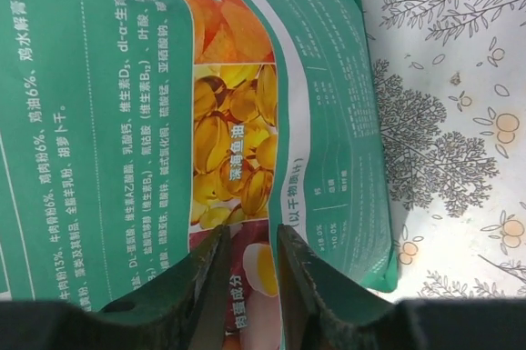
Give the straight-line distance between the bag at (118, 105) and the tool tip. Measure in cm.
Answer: 7.0
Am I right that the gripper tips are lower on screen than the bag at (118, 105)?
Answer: yes
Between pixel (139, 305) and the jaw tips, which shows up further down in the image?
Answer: pixel (139, 305)
